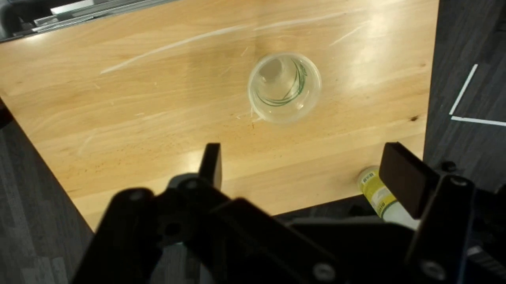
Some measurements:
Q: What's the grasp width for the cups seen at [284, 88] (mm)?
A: Roughly 119 mm.
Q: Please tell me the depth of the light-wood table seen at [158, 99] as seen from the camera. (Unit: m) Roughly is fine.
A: Roughly 0.49 m.
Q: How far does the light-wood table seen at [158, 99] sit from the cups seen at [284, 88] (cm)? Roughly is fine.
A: Roughly 22 cm.
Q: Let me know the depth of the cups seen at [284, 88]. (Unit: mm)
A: Roughly 500 mm.
